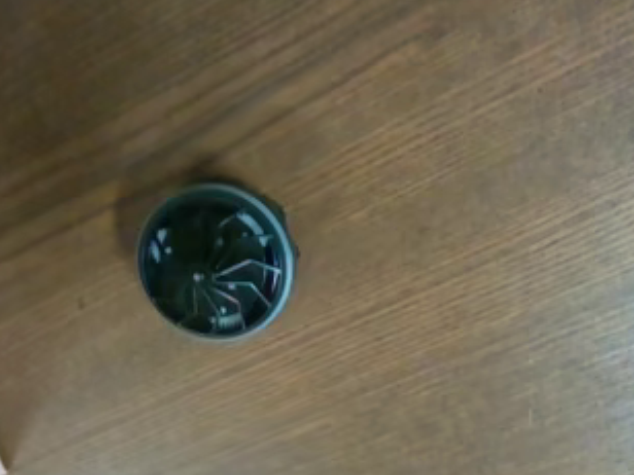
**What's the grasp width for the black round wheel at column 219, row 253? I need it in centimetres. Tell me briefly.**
The black round wheel at column 219, row 253 is approximately 5.2 cm in width.

